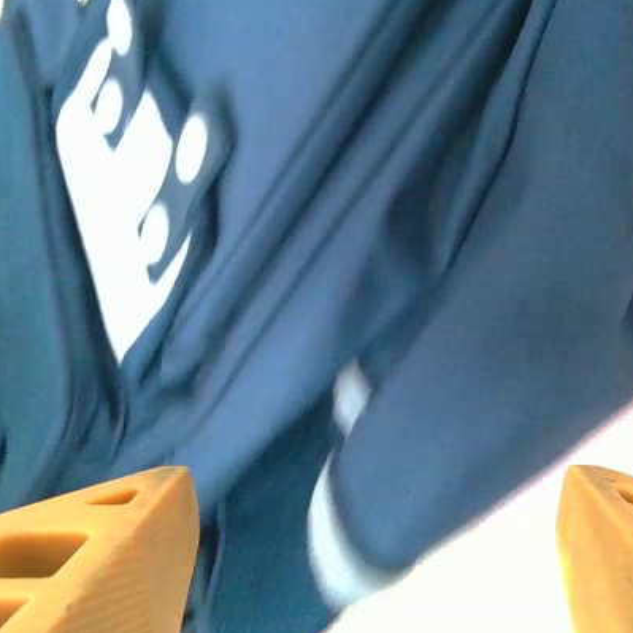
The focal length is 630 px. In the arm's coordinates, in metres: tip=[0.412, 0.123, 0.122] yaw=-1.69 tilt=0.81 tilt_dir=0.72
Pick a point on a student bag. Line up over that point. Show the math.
Student bag: pixel (346, 211)
Where the gripper would land: (530, 434)
Offset right in the image ≈ -0.037 m
Offset up in the image ≈ 0.050 m
Image right, in the arm's axes = (cos(yaw), sin(yaw)) = (cos(-1.69), sin(-1.69)) = (-0.119, -0.993)
Image up, in the arm's axes = (-sin(yaw), cos(yaw)) = (0.993, -0.119)
Move = offset right · image right + offset up · image up = -0.037 · (-0.119, -0.993) + 0.050 · (0.993, -0.119) = (0.054, 0.031) m
New position = tip + move = (0.412, 0.123) + (0.054, 0.031) = (0.466, 0.154) m
Length of the move = √(0.054² + 0.031²) = 0.062 m
Already lined up (within 0.02 m)? 0.062 ≥ 0.02, so no
